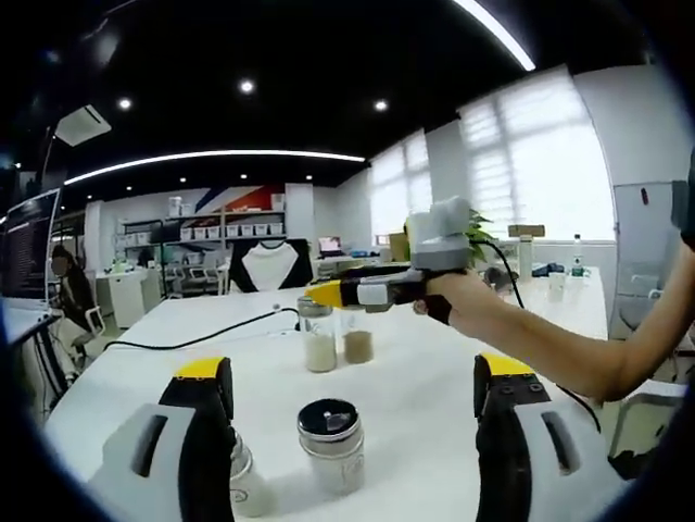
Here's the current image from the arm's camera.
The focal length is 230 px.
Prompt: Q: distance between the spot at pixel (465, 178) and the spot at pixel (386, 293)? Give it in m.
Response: 2.80

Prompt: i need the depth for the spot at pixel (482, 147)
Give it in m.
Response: 2.15

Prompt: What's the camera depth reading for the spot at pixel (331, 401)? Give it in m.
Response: 0.14

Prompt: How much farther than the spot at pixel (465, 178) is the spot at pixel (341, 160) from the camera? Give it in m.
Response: 2.46

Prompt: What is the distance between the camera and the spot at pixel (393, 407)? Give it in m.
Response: 0.24

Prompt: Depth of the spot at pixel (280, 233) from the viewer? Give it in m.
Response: 4.90

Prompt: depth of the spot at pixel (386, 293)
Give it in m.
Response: 0.22

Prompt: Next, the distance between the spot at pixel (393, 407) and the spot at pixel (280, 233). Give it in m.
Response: 5.02

